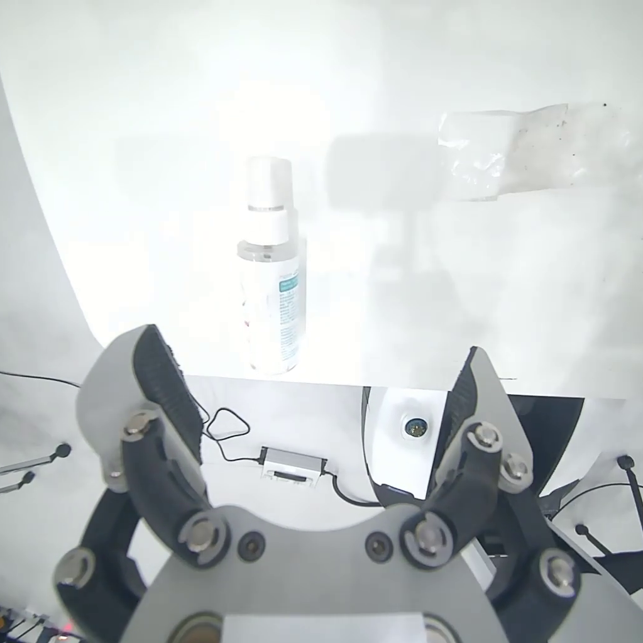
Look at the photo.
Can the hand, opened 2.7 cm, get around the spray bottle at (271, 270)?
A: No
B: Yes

A

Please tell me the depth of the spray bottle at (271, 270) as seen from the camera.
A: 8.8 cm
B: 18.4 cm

B

